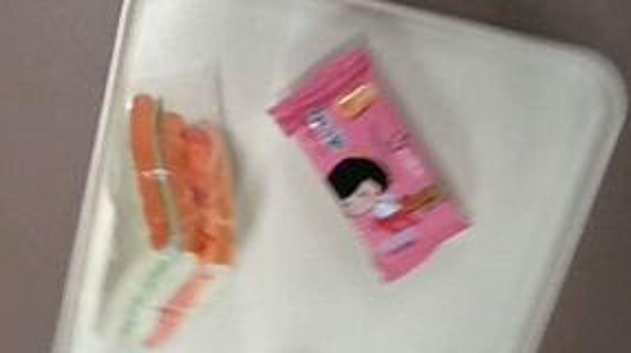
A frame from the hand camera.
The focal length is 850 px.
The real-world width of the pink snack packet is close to 49 millimetres.
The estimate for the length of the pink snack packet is 112 millimetres.
